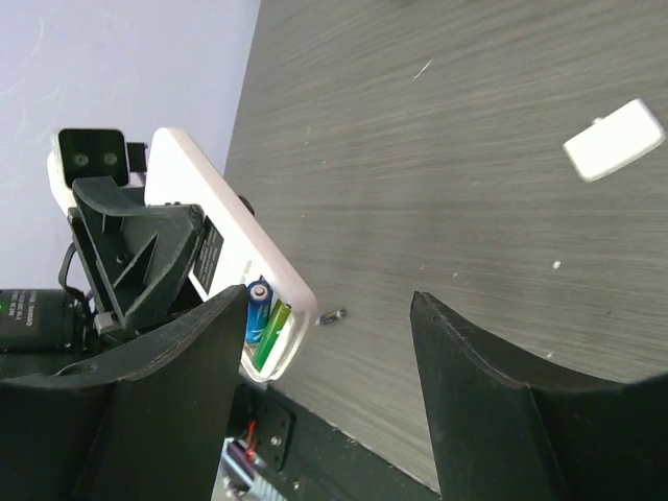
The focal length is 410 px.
the blue battery @ (261, 294) forward offset from the fingertips along the gripper's axis - 0.7 centimetres.
the blue battery @ (261, 294) left/right of gripper - Left.
side offset from the fingertips to the green battery @ (282, 310) - Left: 1.8 centimetres.
the green battery @ (282, 310) z-depth - 15.7 centimetres.
